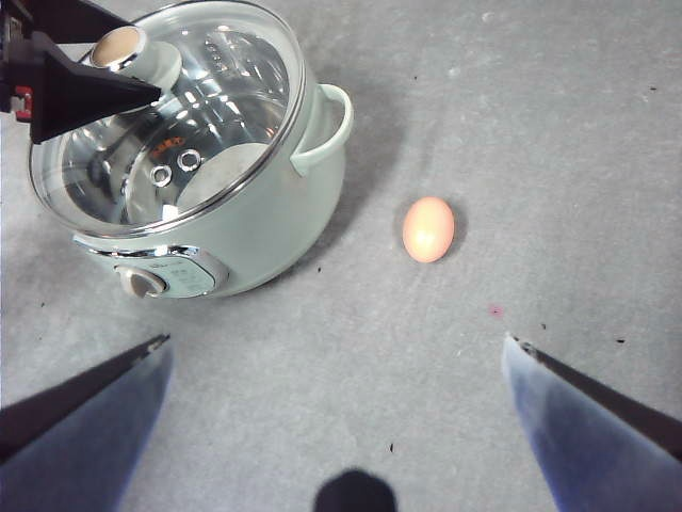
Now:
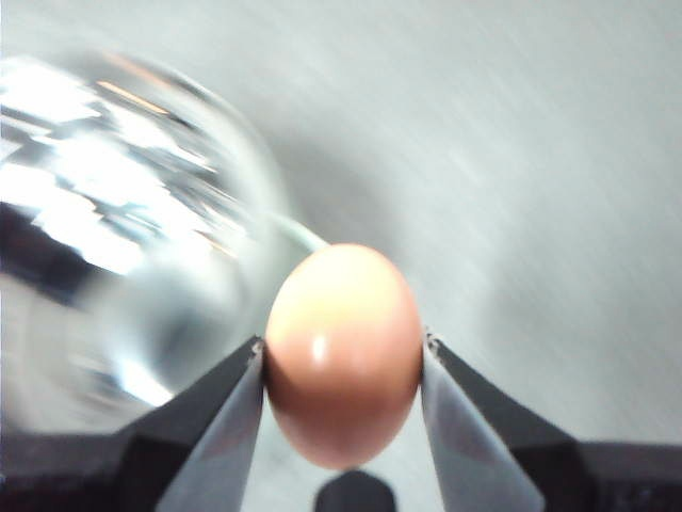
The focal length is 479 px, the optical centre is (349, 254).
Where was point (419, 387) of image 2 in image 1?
on the gripper
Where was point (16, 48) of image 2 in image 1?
hidden
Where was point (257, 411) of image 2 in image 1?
on the gripper
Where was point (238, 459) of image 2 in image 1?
on the gripper
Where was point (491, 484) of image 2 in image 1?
on the gripper
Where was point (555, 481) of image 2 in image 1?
on the gripper
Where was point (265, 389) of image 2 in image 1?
on the gripper
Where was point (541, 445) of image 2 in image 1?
on the gripper
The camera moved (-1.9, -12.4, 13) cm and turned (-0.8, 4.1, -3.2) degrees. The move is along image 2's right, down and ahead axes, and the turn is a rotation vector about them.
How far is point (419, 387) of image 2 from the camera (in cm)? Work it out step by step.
Same point in image 1: it moves with the camera, so can't triangulate
Depth ≈ 12.3 cm
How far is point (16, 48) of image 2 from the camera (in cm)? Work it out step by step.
Same point in image 1: hidden, so can't triangulate
Depth ≈ 53.6 cm
